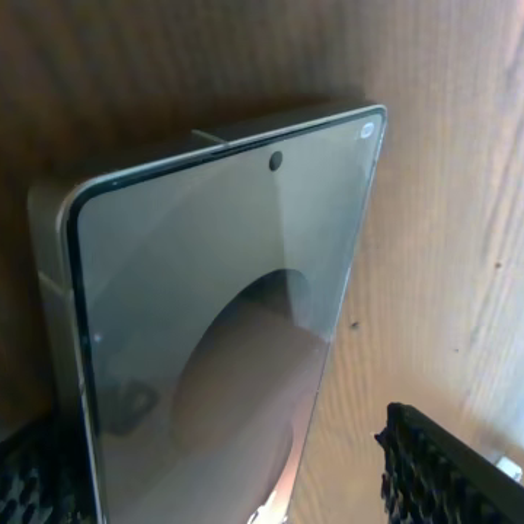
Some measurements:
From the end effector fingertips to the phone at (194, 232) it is 4.3 centimetres.
